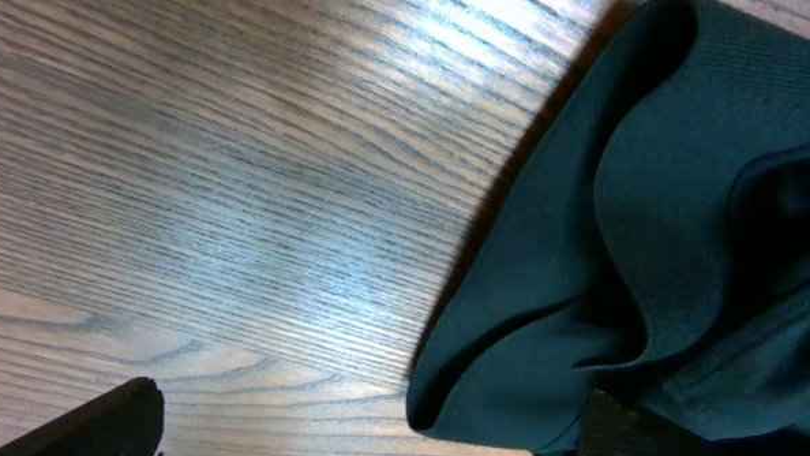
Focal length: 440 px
Question: Is the garment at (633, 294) less than 20 cm away from the gripper tips or not?
Answer: Yep

